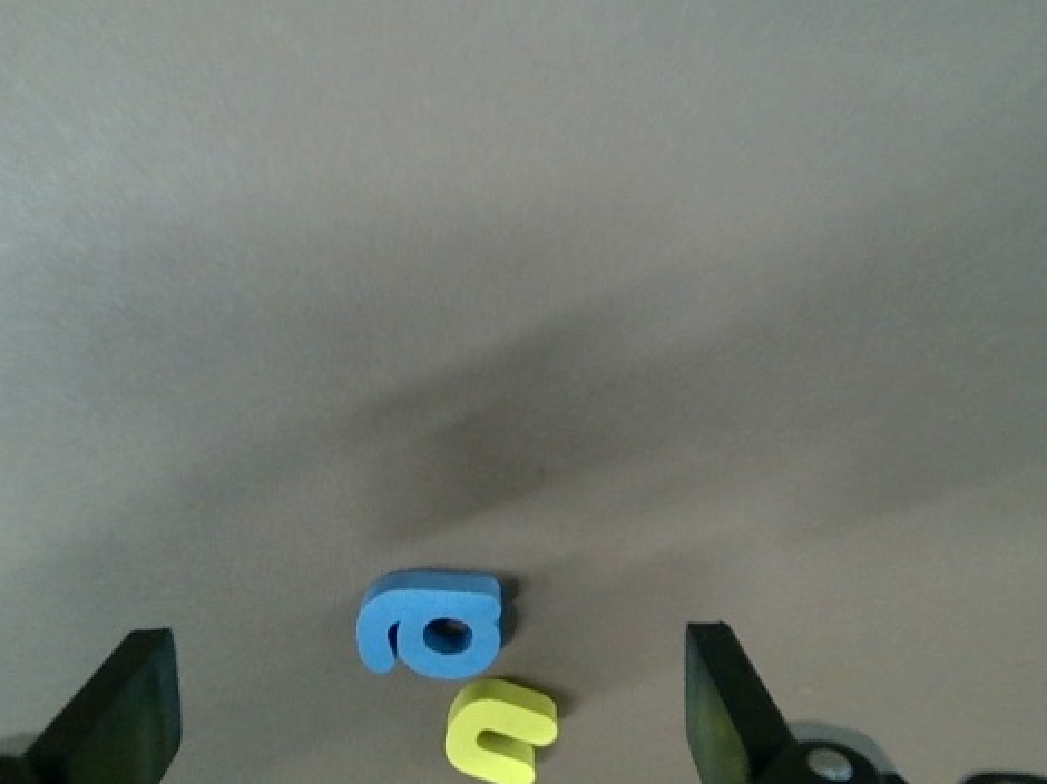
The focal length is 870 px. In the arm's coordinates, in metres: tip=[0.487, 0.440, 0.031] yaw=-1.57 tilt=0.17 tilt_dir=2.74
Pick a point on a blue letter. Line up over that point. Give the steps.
Blue letter: pixel (433, 622)
Going straight down, the gripper lands at: (451, 545)
Error right in the image ~ -0.005 m
Error up in the image ~ -0.019 m
Image right, in the arm's axes = (cos(yaw), sin(yaw)) = (cos(-1.57), sin(-1.57)) = (0.001, -1.000)
Image up, in the arm's axes = (-sin(yaw), cos(yaw)) = (1.000, 0.001)
Move = error right * image right + error up * image up = -0.005 * (0.001, -1.000) + (-0.019) * (1.000, 0.001) = (-0.019, 0.005) m
Target = tip + move = (0.487, 0.440) + (-0.019, 0.005) = (0.468, 0.445) m
Distance to move = sqrt((-0.019)**2 + 0.005**2) = 0.01965 m
Lined up before moving (within 0.02 m)? 0.01965 < 0.02, so yes
